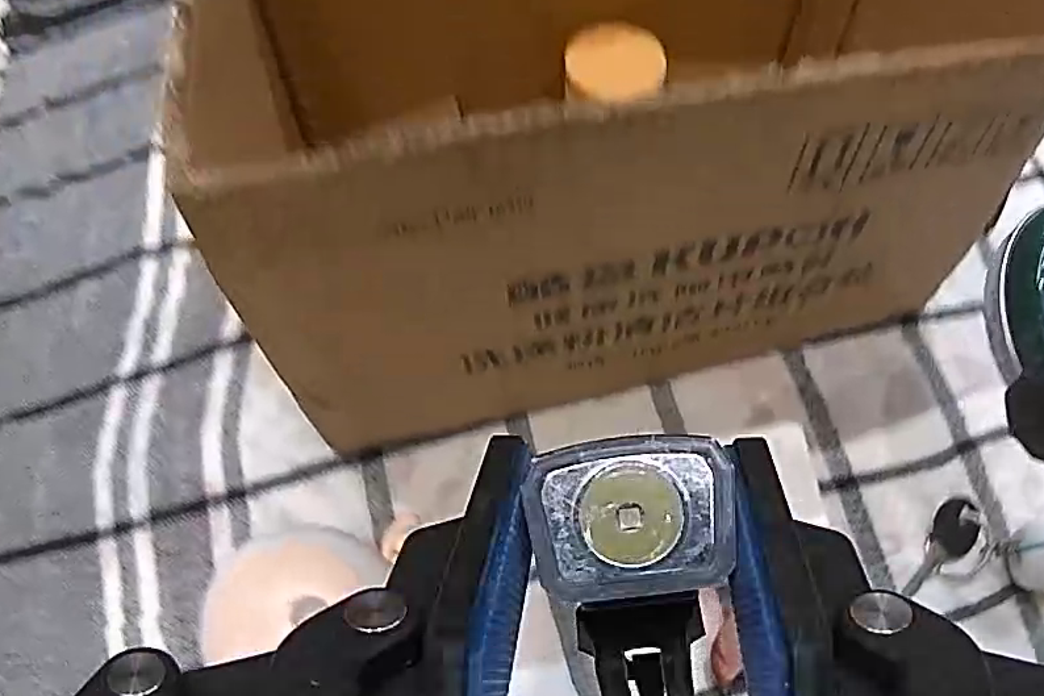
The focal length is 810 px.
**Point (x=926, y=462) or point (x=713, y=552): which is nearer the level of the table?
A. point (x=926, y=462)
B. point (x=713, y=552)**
A.

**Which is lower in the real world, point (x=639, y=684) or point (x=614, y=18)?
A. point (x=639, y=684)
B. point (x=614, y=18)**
B.

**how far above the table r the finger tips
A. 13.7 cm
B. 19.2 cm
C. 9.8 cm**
A.

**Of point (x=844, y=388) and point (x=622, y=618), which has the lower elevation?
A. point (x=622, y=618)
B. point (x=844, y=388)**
B.

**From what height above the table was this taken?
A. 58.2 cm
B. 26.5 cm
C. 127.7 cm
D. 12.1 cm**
B.

